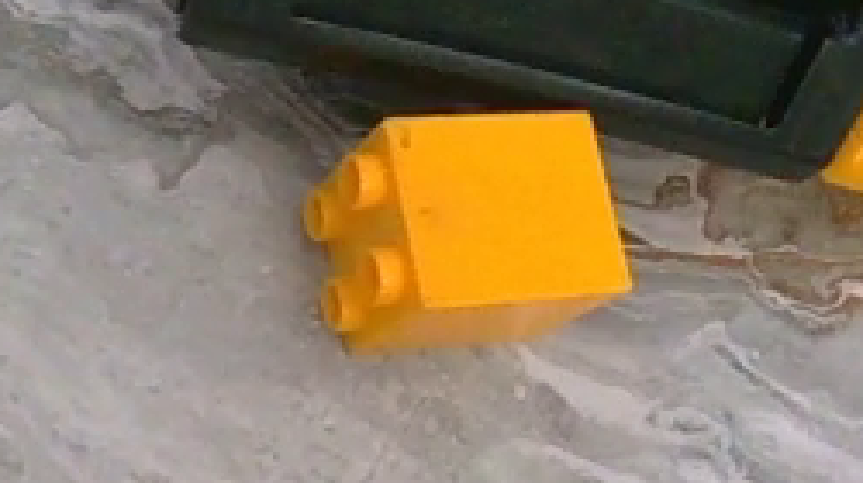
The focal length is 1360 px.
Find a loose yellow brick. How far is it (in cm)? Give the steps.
Pixel: (467, 225)
Edge pixels: (313, 241), (616, 216)
Size in pixels = √((616 - 313)² + (241 - 216)²) = 304 px
Real size ≈ 5.1 cm
Distance = focal length × real size / size in pixels = 1360 × 5.1 / 304 = 22.8 cm
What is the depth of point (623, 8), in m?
0.223
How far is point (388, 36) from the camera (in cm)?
21.7
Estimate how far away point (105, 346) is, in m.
0.222
